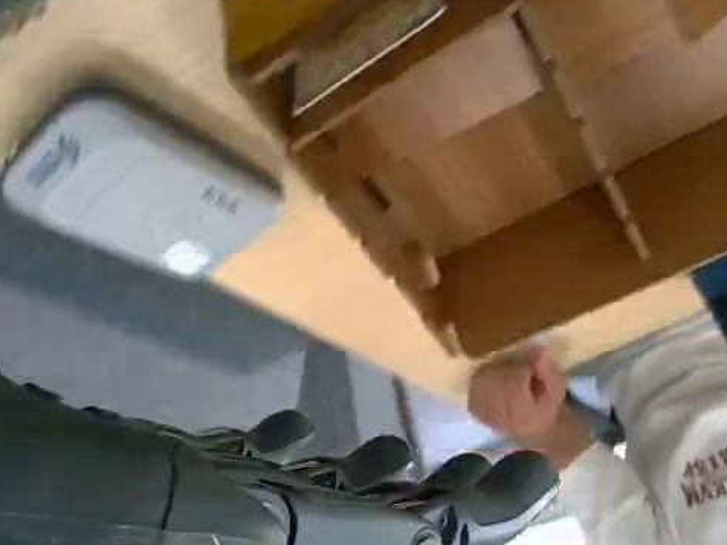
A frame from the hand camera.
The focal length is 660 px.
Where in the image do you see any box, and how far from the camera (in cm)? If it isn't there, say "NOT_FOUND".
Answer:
(651,211), 29.4 centimetres
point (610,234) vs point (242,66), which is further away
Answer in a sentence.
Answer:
Point (610,234) is more distant.
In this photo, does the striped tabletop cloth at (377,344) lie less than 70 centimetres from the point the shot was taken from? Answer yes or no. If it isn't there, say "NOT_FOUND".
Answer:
NOT_FOUND
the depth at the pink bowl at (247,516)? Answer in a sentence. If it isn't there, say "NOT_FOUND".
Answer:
NOT_FOUND
